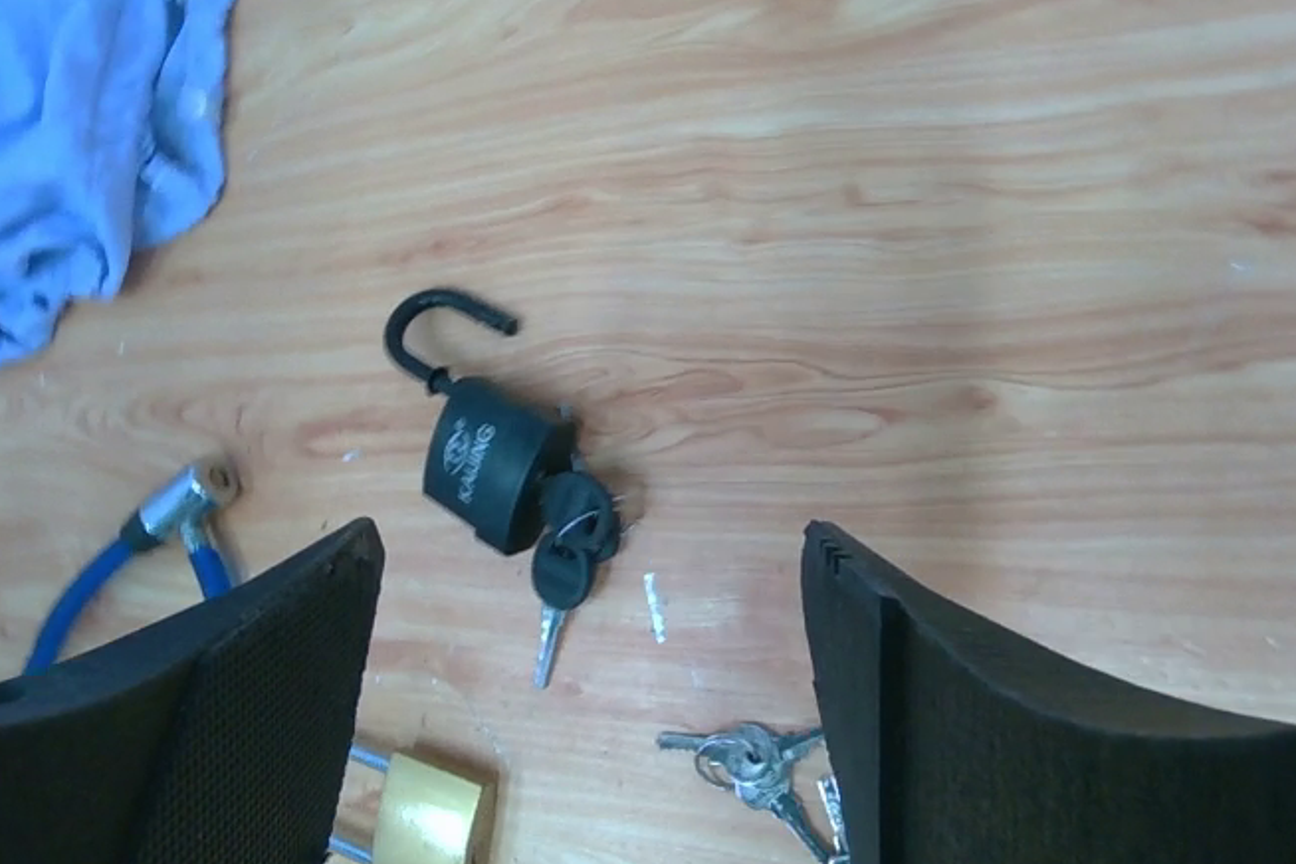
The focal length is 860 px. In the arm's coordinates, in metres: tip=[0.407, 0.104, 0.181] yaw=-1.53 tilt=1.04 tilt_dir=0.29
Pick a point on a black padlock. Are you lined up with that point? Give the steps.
Black padlock: pixel (504, 446)
Where the gripper would land if lowered vertically: (800, 539)
Offset right in the image ≈ -0.101 m
Offset up in the image ≈ 0.034 m
Image right, in the arm's axes = (cos(yaw), sin(yaw)) = (cos(-1.53), sin(-1.53)) = (0.041, -0.999)
Image up, in the arm's axes = (-sin(yaw), cos(yaw)) = (0.999, 0.041)
Move = offset right × image right + offset up × image up = -0.101 × (0.041, -0.999) + 0.034 × (0.999, 0.041) = (0.030, 0.102) m
New position = tip + move = (0.407, 0.104) + (0.030, 0.102) = (0.437, 0.206) m
Distance to move = √(0.030² + 0.102²) = 0.106 m
Lined up (within 0.02 m)? 0.106 ≥ 0.02, so no
